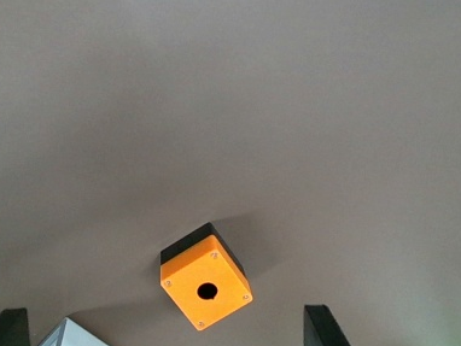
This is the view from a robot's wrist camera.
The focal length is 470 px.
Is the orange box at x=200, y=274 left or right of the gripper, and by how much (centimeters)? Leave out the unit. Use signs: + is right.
1.8

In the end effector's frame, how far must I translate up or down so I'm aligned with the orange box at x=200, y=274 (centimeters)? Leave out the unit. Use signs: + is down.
11.6

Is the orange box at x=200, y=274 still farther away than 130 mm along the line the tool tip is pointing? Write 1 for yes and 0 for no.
1

